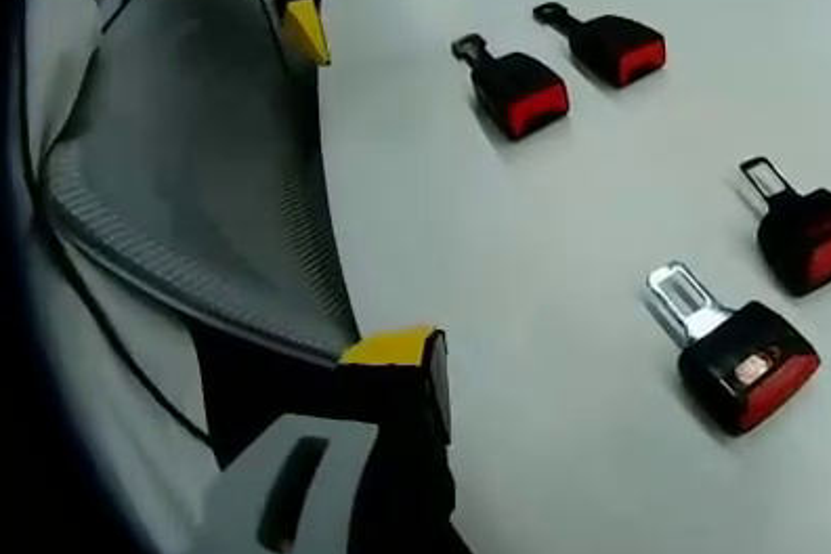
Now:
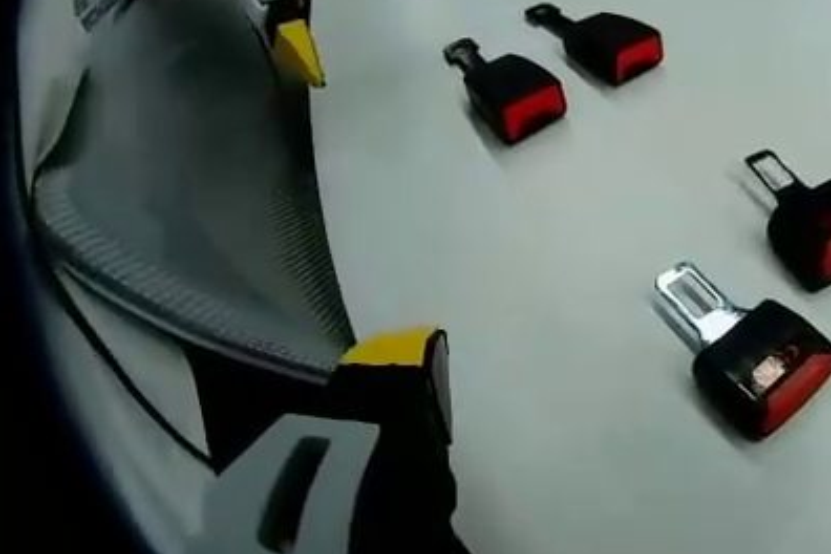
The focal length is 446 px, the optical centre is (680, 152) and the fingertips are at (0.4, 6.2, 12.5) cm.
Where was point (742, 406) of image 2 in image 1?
[723, 402]
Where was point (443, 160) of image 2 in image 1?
[448, 153]
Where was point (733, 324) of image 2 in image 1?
[719, 322]
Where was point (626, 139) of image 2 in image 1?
[627, 139]
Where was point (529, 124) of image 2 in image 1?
[533, 121]
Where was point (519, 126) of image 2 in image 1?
[523, 123]
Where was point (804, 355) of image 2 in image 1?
[785, 356]
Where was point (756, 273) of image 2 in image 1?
[744, 275]
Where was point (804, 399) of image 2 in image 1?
[784, 398]
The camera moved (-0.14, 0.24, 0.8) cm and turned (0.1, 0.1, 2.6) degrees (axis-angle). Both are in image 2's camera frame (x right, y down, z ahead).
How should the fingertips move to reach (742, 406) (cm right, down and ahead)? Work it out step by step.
Same point in image 1: (723, 402)
Lens distortion: too large to triangulate
Estimated depth: about 15.7 cm
Right of the camera: about 2.5 cm
Down from the camera: about 10.2 cm
Offset = (right, down, depth) - fingertips = (2.5, 10.2, 15.7) - (0.4, 6.2, 12.5) = (2.1, 4.0, 3.2) cm
Would the fingertips close on that exact spot? no
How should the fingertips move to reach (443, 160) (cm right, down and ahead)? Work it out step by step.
Same point in image 1: (448, 153)
Lens distortion: too large to triangulate
Estimated depth: about 26.9 cm
Right of the camera: about -15.9 cm
Down from the camera: about 0.5 cm
Offset = (right, down, depth) - fingertips = (-15.9, 0.5, 26.9) - (0.4, 6.2, 12.5) = (-16.3, -5.7, 14.4) cm
Would the fingertips close on that exact spot? no
